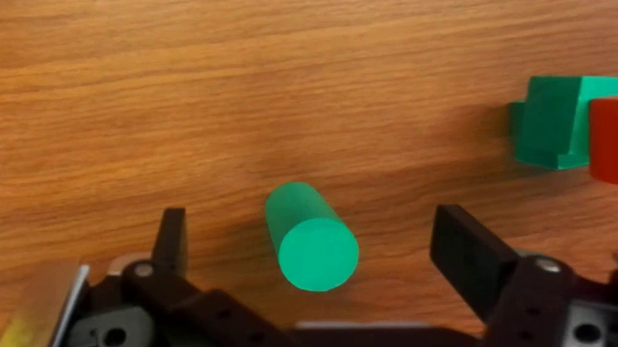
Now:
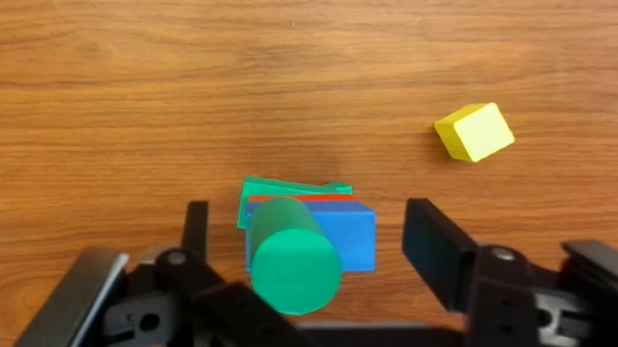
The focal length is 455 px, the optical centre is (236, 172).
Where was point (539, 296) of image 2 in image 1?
on the gripper
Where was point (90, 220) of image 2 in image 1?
[262, 178]
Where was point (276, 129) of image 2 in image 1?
[538, 8]
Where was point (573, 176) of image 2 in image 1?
out of view
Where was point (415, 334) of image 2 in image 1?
on the gripper
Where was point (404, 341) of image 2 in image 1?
on the gripper
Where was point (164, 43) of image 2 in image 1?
out of view
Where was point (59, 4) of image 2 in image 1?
out of view
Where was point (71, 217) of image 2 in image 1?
[233, 176]
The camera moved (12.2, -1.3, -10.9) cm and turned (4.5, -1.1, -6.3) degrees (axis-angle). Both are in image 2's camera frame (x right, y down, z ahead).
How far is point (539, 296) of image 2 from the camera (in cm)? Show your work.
Match in image 1: it moves with the camera, so can't triangulate
Depth by eye ≈ 9.7 cm
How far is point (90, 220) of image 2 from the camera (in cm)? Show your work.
Match in image 1: (262, 178)
Lens distortion: small
With the camera's turn undone = (262, 178) rotated by (-4.5, 1.1, 6.3) degrees = (268, 217)
Shift in x = 268 − 90 = 178 px
Pixels from centre = 268 − 236 = 32 px
Depth = (focal length × move right − pixels from centre × move ahead) ÷ shift = (455 × 12.2 − 32 × (-10.9)) ÷ 178 = (5551 − (-348.8)) ÷ 178 = 5899.8 ÷ 178 = 33.1 cm
